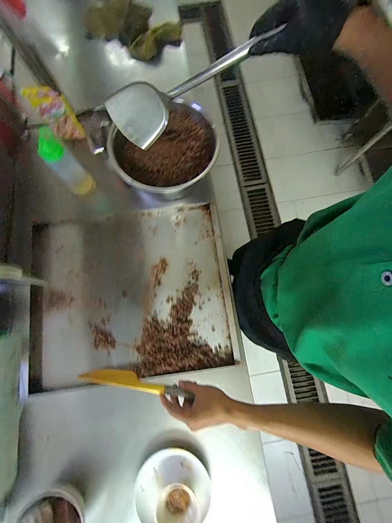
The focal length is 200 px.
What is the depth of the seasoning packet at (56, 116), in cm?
69.3
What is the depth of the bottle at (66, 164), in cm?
66.0
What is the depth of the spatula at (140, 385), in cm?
48.6
